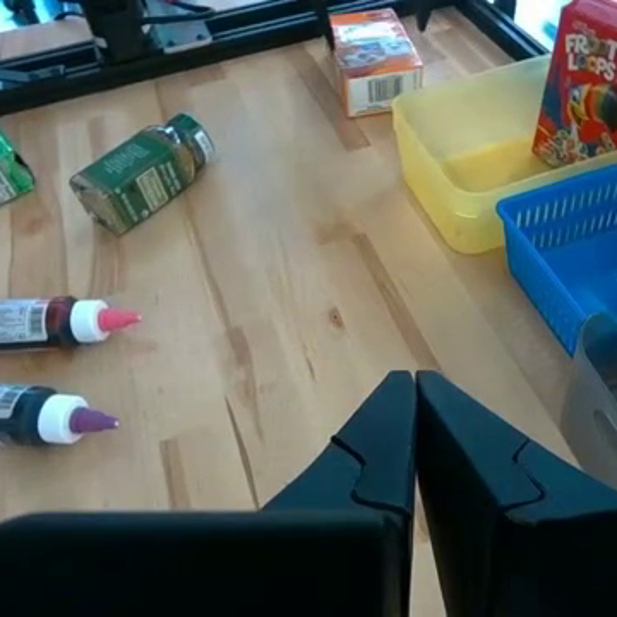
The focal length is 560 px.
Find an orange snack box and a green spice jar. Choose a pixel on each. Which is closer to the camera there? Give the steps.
Orange snack box: at (379, 65), depth ≈ 48.7 cm
Green spice jar: at (146, 170), depth ≈ 42.8 cm
Compare the depths: 42.8 < 48.7
Closer to the camera: green spice jar
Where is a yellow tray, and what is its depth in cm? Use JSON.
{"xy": [463, 120], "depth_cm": 45.1}
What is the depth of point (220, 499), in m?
0.309
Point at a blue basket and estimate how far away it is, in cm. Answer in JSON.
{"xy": [573, 221], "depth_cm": 39.1}
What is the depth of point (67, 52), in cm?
57.9
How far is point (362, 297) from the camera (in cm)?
39.1
